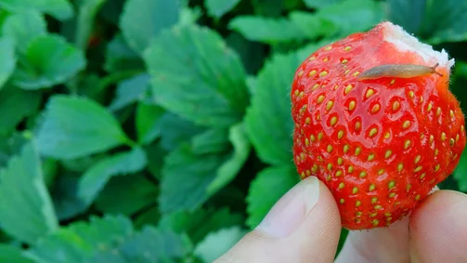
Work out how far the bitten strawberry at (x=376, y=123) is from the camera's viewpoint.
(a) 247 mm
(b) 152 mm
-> b
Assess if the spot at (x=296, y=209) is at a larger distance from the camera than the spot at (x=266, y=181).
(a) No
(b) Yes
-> a
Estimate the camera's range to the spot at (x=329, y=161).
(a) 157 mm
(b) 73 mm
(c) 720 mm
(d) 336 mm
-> a
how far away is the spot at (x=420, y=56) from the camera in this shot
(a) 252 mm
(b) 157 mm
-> b
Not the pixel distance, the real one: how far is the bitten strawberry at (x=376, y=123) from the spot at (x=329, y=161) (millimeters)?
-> 12 mm.
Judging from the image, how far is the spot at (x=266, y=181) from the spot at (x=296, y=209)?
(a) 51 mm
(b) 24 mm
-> a
